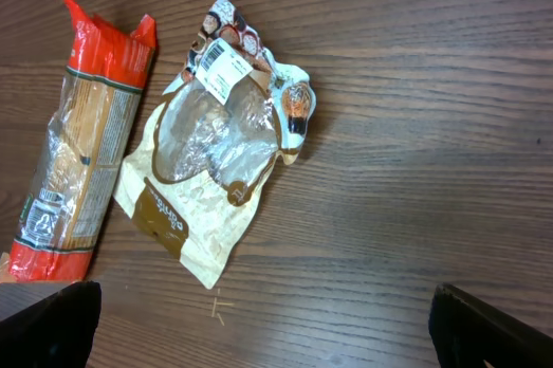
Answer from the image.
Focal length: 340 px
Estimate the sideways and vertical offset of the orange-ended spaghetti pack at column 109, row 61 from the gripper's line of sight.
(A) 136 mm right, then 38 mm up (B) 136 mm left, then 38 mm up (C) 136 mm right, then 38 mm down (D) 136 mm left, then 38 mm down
B
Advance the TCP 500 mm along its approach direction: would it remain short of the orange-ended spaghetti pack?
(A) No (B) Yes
A
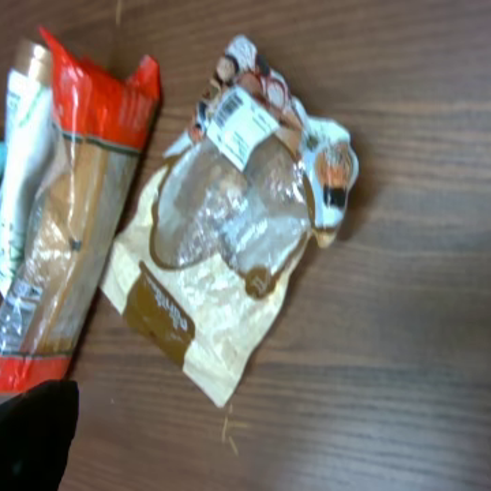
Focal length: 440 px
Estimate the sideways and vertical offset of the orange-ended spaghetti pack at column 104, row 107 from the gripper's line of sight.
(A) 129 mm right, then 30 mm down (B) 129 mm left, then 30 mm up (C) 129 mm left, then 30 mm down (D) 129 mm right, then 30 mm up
B
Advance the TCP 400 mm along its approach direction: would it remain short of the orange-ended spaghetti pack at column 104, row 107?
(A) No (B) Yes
A
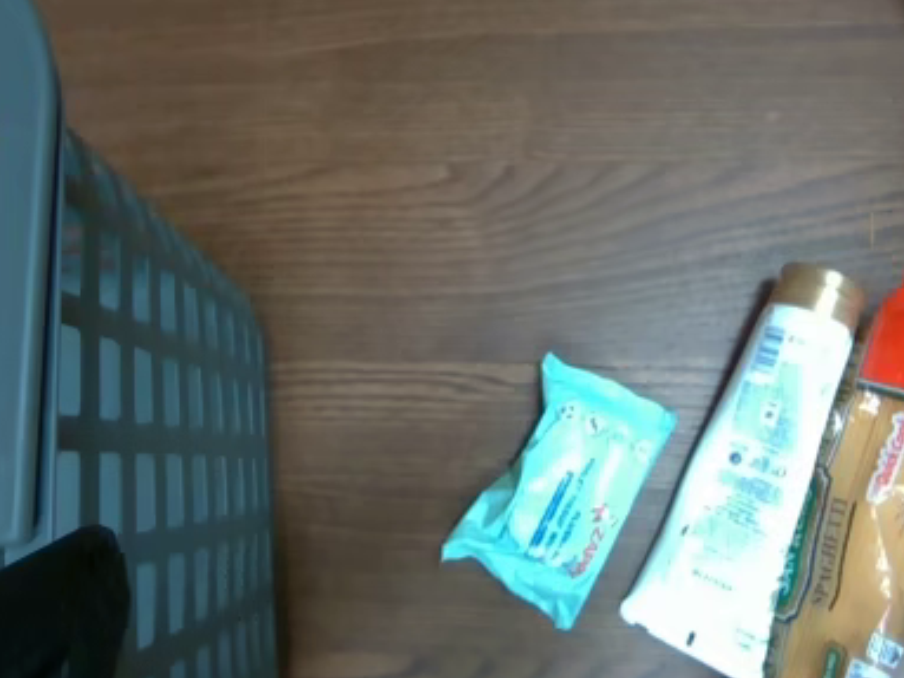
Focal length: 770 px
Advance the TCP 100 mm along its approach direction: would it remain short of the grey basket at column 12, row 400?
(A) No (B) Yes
A
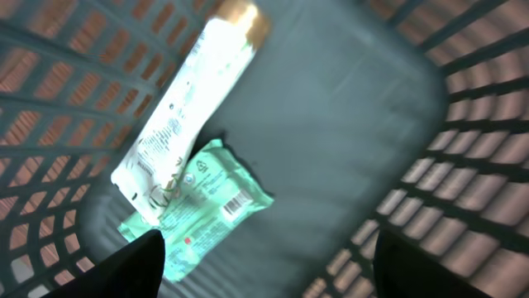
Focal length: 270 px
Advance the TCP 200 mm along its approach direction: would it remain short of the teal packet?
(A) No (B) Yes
A
